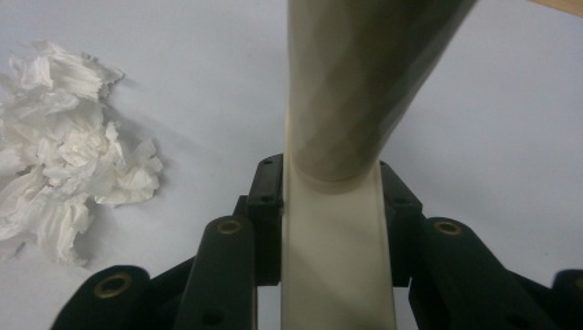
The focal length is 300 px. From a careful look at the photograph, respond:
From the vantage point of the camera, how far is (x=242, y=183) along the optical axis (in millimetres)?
175

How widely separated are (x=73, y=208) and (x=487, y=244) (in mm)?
225

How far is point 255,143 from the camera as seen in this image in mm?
186

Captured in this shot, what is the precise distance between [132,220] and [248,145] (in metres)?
0.078

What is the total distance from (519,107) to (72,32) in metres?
0.321

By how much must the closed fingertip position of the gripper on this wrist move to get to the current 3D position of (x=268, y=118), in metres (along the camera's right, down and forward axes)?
(-0.023, -0.036, 0.080)

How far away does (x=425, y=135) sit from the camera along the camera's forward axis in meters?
0.186

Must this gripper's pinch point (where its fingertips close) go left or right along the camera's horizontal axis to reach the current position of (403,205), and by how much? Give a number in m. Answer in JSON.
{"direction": "right", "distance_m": 0.021}

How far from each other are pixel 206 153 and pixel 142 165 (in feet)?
0.124

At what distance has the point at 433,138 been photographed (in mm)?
185

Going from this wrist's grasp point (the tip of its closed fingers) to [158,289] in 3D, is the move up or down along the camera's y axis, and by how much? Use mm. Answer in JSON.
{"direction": "down", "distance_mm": 20}

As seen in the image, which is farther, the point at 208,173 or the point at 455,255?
the point at 208,173

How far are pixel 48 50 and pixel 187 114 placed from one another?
3.59 inches

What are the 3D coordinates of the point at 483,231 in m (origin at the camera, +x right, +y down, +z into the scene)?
(0.105, 0.037, 0.162)

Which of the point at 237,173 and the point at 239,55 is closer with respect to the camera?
the point at 237,173

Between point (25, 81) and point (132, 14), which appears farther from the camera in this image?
point (132, 14)

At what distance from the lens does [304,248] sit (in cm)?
7.6

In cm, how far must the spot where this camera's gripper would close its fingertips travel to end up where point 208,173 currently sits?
8.8

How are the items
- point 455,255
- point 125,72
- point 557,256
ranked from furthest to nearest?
1. point 125,72
2. point 557,256
3. point 455,255

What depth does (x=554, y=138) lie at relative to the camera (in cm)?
18.4

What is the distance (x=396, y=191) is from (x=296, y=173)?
29 mm

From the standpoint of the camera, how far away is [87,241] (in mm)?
163

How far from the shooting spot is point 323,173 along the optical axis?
0.080 m

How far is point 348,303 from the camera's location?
70mm

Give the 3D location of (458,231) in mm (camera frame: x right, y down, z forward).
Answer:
(40, 16, 70)

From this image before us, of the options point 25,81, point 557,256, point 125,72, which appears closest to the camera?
point 557,256

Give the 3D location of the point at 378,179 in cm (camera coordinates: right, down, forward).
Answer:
(2.5, 0.4, 8.4)
